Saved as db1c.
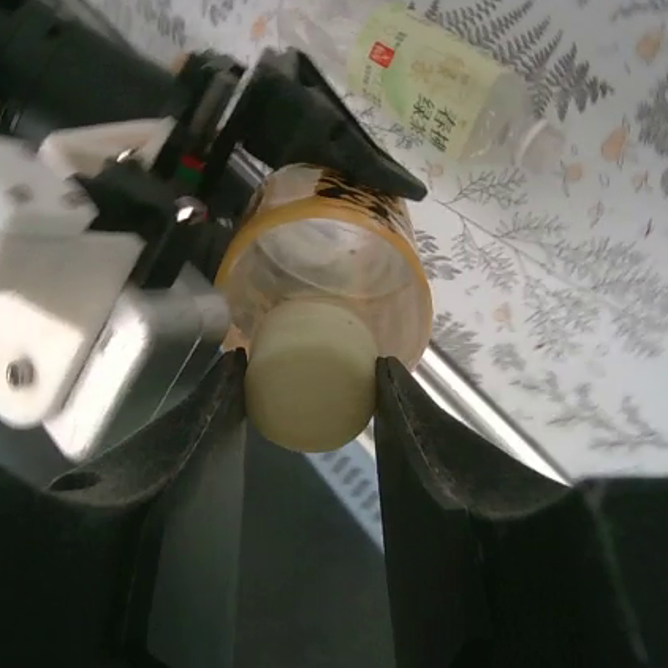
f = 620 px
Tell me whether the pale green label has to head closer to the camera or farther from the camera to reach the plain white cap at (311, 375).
Closer
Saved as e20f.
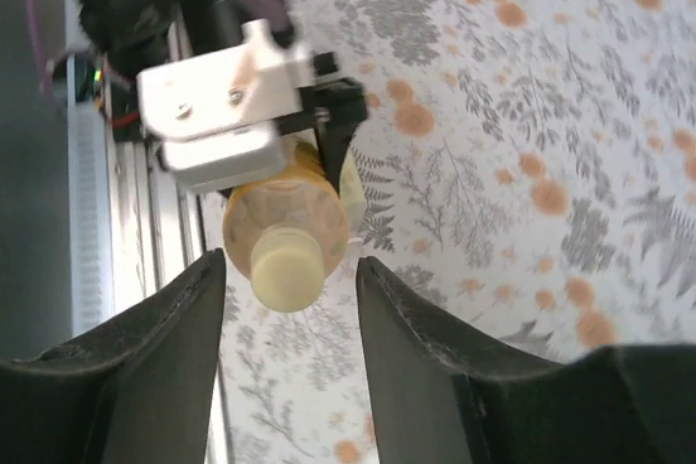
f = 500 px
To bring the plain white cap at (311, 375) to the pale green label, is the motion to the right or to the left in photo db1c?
Right
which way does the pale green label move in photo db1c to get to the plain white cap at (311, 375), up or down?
Down
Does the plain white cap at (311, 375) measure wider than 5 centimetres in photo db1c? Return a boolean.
False
